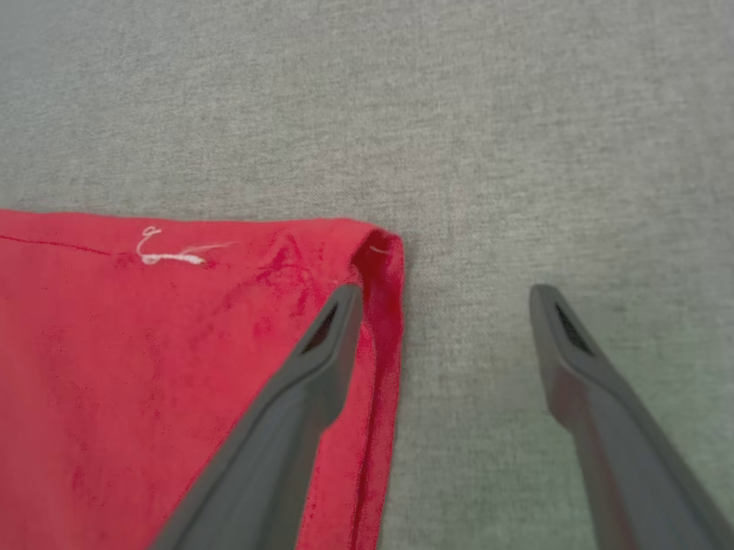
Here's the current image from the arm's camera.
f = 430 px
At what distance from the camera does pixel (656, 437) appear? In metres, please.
About 0.061 m.
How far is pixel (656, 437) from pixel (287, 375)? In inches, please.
About 2.5 in.
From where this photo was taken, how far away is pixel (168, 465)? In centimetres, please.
About 14.2 cm.
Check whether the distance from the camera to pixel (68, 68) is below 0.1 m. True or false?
False.
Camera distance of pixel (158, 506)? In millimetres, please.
About 139 mm.
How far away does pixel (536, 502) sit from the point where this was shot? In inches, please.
About 4.1 in.
